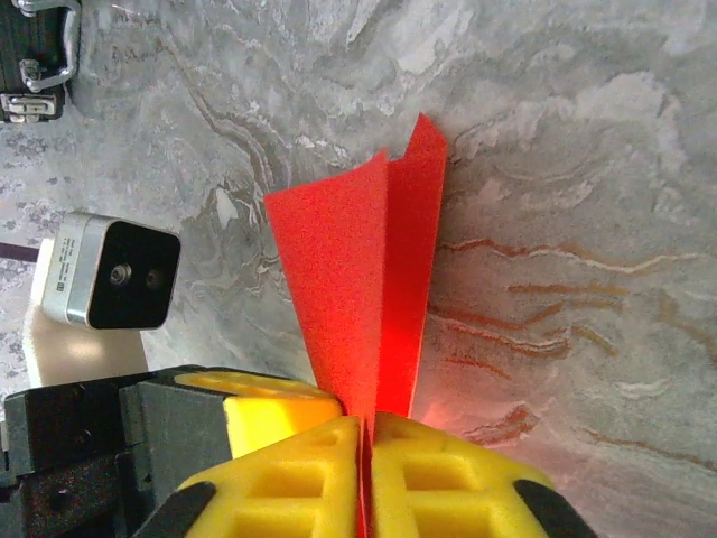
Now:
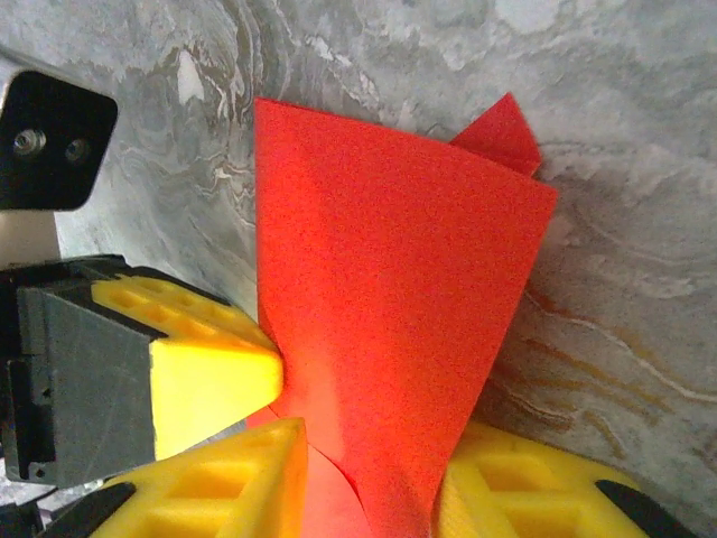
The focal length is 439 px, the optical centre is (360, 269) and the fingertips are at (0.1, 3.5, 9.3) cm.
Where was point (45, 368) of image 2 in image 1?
[144, 455]
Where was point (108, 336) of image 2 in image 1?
[190, 406]
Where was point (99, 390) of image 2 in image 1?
[188, 456]
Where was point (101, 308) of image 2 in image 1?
[182, 385]
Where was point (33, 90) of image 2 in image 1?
[120, 234]
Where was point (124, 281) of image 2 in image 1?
[201, 374]
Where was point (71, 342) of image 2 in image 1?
[162, 419]
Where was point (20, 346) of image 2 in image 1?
[124, 440]
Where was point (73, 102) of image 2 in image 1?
[147, 240]
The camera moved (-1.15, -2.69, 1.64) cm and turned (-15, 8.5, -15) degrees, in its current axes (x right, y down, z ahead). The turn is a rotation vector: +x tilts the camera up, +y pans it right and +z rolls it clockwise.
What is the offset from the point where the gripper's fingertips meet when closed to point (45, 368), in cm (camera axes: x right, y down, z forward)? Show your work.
In image 1: (144, 455)
Lens distortion: small
Without the rotation = (144, 455) rotated by (15, -8.5, 15) degrees = (44, 271)
Parallax in y = 271 - 368 = -97 px
Pixels from centre = 271 - 269 = 2 px
Depth = (focal length * move down - pixels from centre * move ahead) / parallax = (439 * (-2.69) - 2 * 1.64) / (-97) = (-1180.91 - 3.28) / (-97) = -1184.19 / (-97) = 12.2 cm
Right of the camera ≈ -8.9 cm
Down from the camera ≈ 2.8 cm
From the fingertips = (right, down, depth) - fingertips = (-8.9, 2.8, 12.2) - (0.1, 3.5, 9.3) = (-9.0, -0.7, 2.9) cm
Would the fingertips close on that exact spot? no
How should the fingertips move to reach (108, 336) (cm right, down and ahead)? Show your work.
In image 1: (190, 406)
Lens distortion: small
Without the rotation = (190, 406) rotated by (15, -8.5, 15) degrees = (101, 235)
Parallax in y = 235 - 336 = -101 px
Pixels from centre = 235 - 269 = -34 px
Depth = (focal length * move down - pixels from centre * move ahead) / parallax = (439 * (-2.69) - (-34) * 1.64) / (-101) = (-1180.91 - (-55.76)) / (-101) = -1125.15 / (-101) = 11.1 cm
Right of the camera = (x - centre x) * depth / focal length = (108 - 360) * 11.1 / 439 = -6.4 cm
Down from the camera = (y - centre y) * depth / focal length = (336 - 269) * 11.1 / 439 = 1.7 cm
From the fingertips = (right, down, depth) - fingertips = (-6.4, 1.7, 11.1) - (0.1, 3.5, 9.3) = (-6.5, -1.8, 1.8) cm
Would the fingertips close on that exact spot? no
